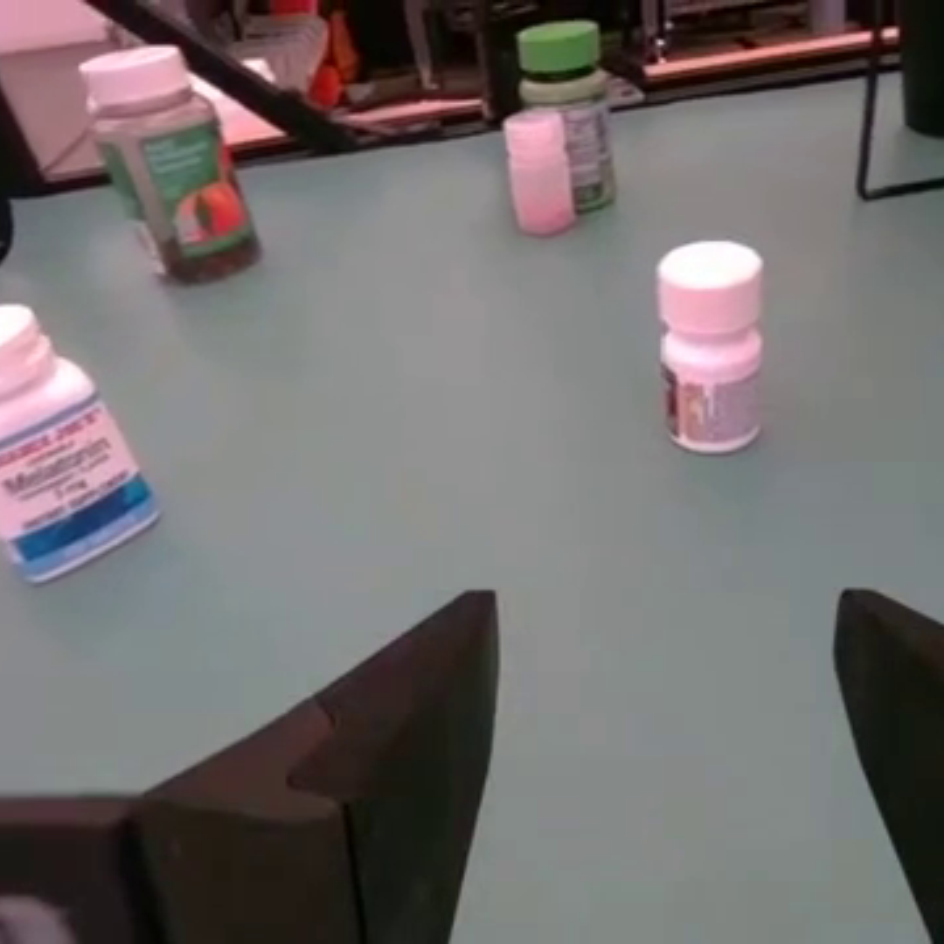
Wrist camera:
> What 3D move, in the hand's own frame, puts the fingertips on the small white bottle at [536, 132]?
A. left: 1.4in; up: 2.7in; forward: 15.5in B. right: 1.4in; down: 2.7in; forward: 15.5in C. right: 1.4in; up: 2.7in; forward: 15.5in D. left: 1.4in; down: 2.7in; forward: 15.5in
A.
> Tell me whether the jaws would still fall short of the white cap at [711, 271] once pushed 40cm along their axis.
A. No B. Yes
A.
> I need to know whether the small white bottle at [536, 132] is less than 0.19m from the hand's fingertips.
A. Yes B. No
B.
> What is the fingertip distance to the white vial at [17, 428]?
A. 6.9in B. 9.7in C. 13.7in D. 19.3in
B.
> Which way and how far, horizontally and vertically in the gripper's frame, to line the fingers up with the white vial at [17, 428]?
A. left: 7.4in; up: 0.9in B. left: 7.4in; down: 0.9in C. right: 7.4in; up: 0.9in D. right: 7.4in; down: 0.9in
B.
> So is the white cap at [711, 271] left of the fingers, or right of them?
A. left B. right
B.
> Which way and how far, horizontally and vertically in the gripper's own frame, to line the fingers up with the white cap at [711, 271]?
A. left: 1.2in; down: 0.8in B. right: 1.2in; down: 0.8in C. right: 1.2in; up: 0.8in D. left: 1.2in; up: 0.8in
C.
